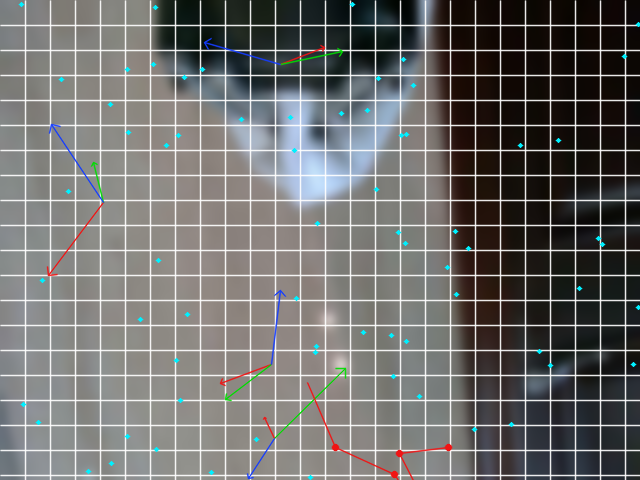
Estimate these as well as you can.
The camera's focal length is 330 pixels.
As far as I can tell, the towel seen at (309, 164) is 7.8 inches from the camera.
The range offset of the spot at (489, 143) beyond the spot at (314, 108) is 6.5 inches.
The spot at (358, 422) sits 15.2 inches from the camera.
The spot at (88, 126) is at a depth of 13.5 inches.
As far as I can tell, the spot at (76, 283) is 14.0 inches from the camera.
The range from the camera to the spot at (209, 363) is 14.6 inches.
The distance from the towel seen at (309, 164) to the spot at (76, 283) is 12.3 inches.
